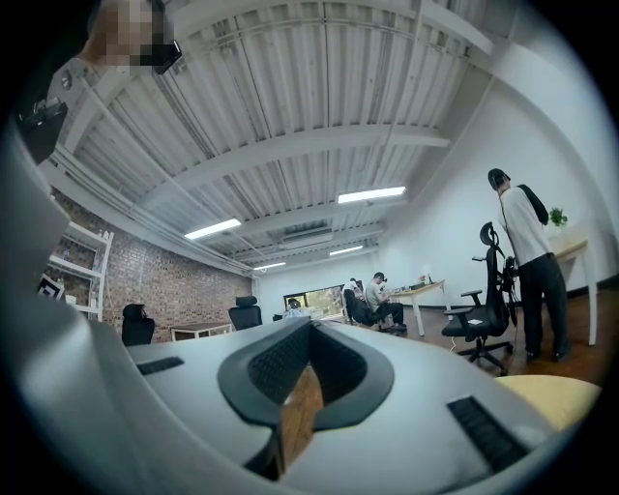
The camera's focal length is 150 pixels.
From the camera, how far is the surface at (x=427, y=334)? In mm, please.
Approximately 1587 mm.
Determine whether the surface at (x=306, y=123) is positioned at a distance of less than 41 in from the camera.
No.
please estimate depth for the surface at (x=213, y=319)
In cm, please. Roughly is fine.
The depth is 299 cm.
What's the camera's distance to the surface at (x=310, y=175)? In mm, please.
It's 2223 mm away.
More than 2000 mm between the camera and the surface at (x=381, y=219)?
Yes.
